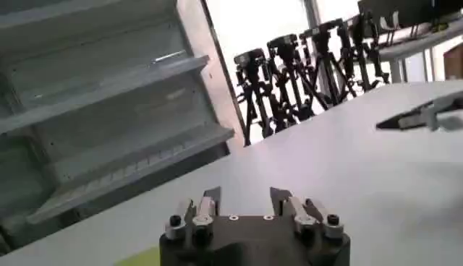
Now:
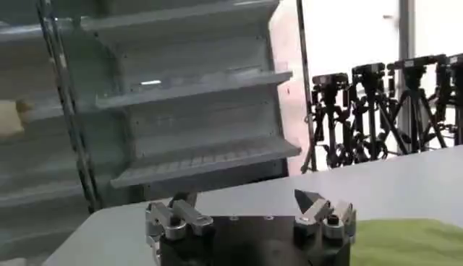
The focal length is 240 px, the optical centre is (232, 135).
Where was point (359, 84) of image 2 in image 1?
[277, 57]
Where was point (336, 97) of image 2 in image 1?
[258, 73]
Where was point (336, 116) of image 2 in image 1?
[262, 92]
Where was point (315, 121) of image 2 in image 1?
[244, 100]
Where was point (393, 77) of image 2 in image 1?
[306, 46]
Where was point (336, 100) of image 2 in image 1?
[259, 76]
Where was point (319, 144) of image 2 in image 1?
[254, 122]
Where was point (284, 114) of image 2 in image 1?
[214, 100]
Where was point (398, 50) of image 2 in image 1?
[307, 19]
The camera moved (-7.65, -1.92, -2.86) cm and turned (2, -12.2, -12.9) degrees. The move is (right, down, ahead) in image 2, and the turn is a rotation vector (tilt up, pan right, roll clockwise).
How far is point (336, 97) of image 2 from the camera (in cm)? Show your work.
In image 1: (258, 73)
Lens distortion: small
With the camera's turn undone = (258, 73) rotated by (-2, 12.2, 12.9) degrees = (324, 92)
Disparity in x = 324 - 336 = -12 px
Pixels from centre = 324 - 232 = 92 px
Depth = (focal length * move right - pixels from centre * move ahead) / disparity = (240 * (-7.65) - 92 * (-2.86)) / (-12) = (-1836 - (-263.12)) / (-12) = -1572.88 / (-12) = 131.1 cm
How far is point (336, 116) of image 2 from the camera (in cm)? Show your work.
In image 1: (262, 92)
Lens distortion: small
With the camera's turn undone = (262, 92) rotated by (-2, 12.2, 12.9) degrees = (324, 113)
Disparity in x = 324 - 336 = -12 px
Pixels from centre = 324 - 232 = 92 px
Depth = (focal length * move right - pixels from centre * move ahead) / disparity = (240 * (-7.65) - 92 * (-2.86)) / (-12) = (-1836 - (-263.12)) / (-12) = -1572.88 / (-12) = 131.1 cm
